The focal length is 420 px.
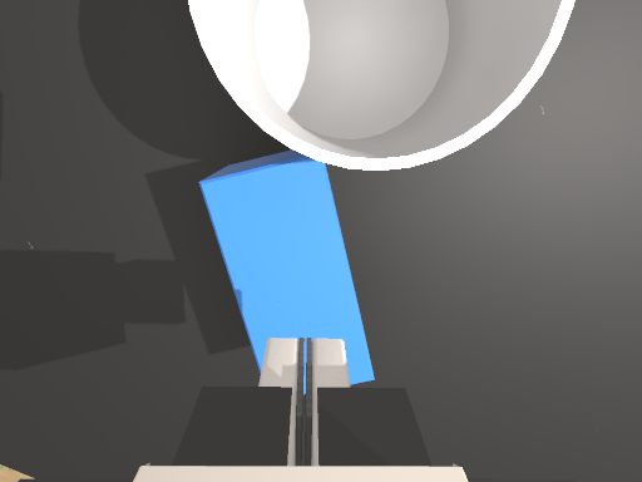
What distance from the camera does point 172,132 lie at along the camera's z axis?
0.192 meters

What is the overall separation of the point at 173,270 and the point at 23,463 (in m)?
0.155

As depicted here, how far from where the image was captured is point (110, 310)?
0.711 ft

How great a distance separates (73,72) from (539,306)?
0.819 feet

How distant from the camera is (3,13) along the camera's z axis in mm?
177

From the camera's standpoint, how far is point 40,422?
23.6 cm

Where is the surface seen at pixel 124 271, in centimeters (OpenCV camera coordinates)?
(-9.9, 1.5, 21.1)

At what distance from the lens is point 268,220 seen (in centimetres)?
14.9

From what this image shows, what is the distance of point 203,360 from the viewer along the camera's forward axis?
226 mm

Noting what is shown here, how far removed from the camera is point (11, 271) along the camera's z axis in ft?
0.690

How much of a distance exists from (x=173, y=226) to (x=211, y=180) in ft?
0.227

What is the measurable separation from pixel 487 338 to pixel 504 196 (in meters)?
0.076

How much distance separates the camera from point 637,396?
234mm

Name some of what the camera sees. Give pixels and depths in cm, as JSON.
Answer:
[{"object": "mug", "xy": [379, 70], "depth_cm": 18.1}, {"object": "block", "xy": [287, 255], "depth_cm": 15.3}]

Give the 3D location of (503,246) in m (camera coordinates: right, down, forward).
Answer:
(0.091, 0.003, 0.209)

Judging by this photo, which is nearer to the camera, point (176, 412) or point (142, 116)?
point (142, 116)

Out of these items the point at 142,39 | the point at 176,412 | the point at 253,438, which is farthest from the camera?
the point at 176,412

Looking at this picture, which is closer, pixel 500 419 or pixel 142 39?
pixel 142 39
